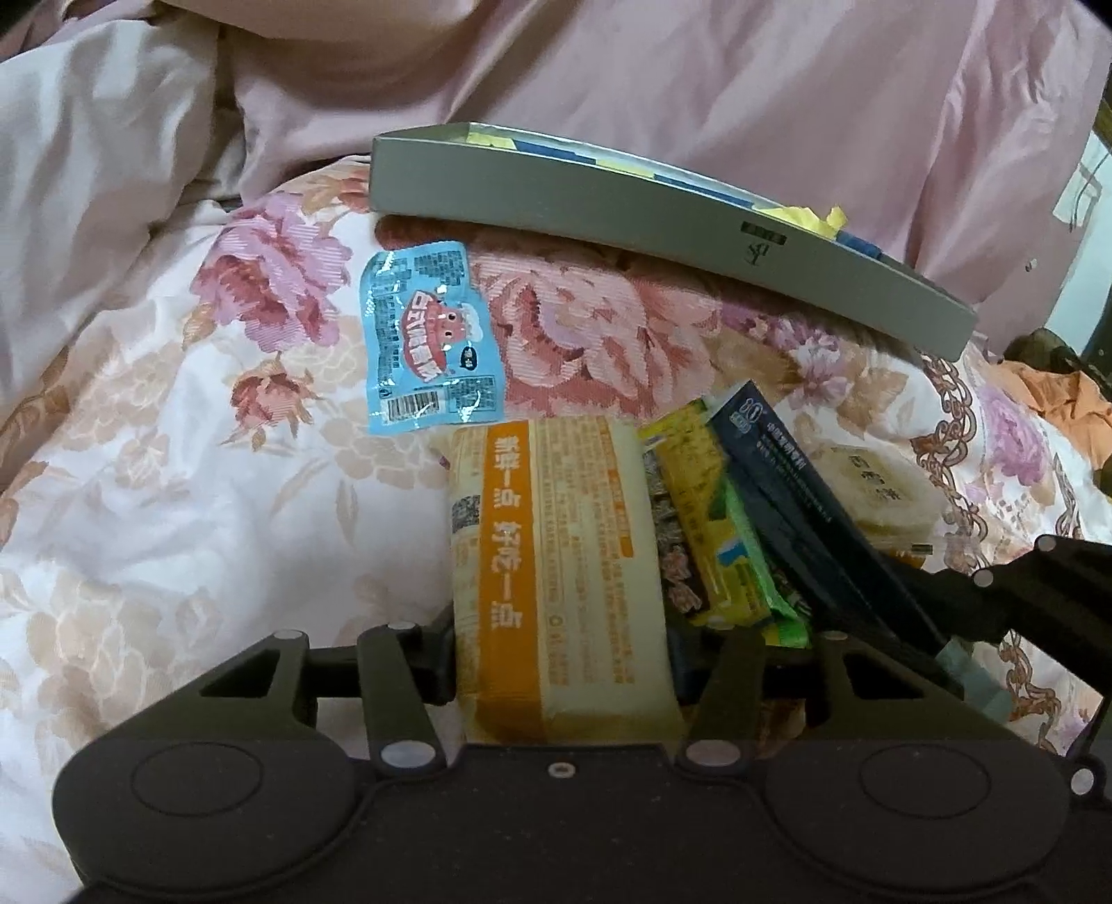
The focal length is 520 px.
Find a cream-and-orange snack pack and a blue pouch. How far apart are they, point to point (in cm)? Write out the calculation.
Cream-and-orange snack pack: pixel (557, 578), depth ≈ 12.1 cm
Blue pouch: pixel (428, 334), depth ≈ 22.9 cm
Gap across the image ≈ 10.8 cm
Depth gap = 22.9 − 12.1 = 10.8 cm
Distance = √(gap across the image² + depth gap²) = √(10.8² + 10.8²) = 15.3 cm
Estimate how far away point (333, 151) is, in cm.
31.2
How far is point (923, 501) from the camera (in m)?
0.200
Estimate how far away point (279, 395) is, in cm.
21.5
